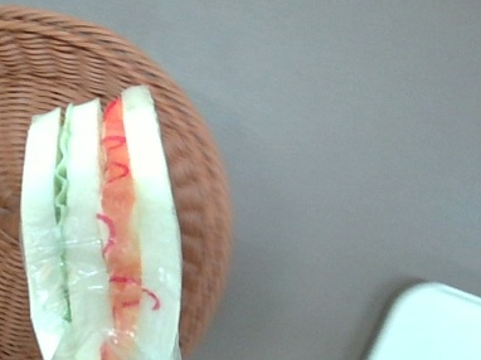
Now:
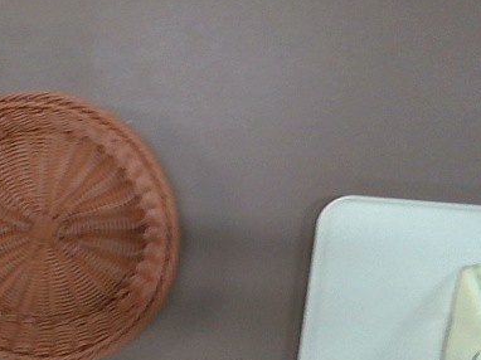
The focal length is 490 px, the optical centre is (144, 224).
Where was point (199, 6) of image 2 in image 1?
out of view
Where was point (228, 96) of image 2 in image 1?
[328, 112]
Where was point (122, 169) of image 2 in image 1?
hidden
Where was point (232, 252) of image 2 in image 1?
[269, 318]
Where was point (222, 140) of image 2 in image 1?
[301, 169]
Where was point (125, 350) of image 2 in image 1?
out of view
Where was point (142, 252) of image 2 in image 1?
hidden
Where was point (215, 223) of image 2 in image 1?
[259, 275]
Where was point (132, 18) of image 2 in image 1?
out of view
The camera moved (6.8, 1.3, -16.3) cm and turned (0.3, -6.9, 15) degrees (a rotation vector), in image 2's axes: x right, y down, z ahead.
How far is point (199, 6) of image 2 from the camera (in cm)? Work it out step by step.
Match in image 1: out of view, so can't triangulate
Depth by eye ≈ 50.7 cm
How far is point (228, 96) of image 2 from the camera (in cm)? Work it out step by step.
Match in image 1: (328, 112)
Lens distortion: small
Corrected for the turn = (328, 112) rotated by (-0.3, 6.9, -15) degrees = (360, 55)
Shift in x = 360 - 228 = 132 px
Pixels from centre = 360 - 144 = 216 px
Depth = (focal length × move right - pixels from centre × move ahead) / shift = (490 × 6.8 - 216 × (-16.3)) / 132 = (3332 - (-3520.8)) / 132 = 6852.8 / 132 = 51.9 cm
